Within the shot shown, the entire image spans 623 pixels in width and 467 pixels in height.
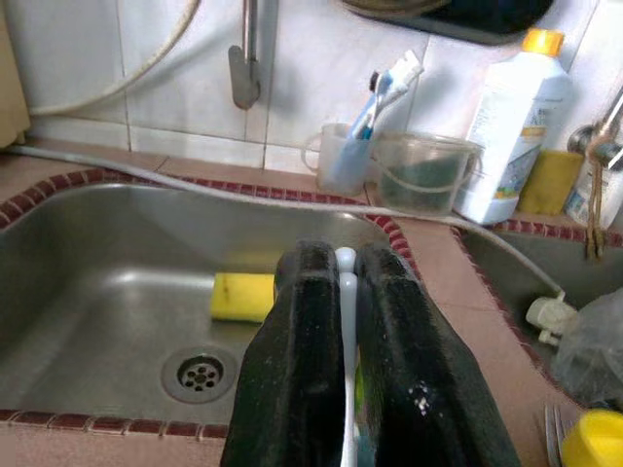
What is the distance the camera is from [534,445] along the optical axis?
0.786ft

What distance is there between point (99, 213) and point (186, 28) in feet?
0.802

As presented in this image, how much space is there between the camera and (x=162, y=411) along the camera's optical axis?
1.321ft

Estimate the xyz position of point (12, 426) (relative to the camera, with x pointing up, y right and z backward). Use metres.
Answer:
(-0.103, -0.158, -0.206)

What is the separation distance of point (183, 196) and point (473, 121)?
1.245 ft

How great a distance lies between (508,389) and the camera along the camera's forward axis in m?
0.276

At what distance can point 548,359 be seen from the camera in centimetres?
52.1

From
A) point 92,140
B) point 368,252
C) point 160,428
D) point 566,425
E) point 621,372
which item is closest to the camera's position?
point 368,252

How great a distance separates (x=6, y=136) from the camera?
1.514 feet

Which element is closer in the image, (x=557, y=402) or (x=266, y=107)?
(x=557, y=402)

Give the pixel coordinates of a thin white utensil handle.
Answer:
[345,292]

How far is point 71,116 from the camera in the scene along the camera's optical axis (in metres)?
0.532

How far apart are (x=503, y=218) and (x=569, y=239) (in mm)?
112

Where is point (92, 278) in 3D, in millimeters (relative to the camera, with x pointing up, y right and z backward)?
(-62, -285, -505)

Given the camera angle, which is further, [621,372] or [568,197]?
[568,197]

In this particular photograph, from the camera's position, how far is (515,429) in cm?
24.8

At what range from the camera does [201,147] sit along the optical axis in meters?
0.558

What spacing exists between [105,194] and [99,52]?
182mm
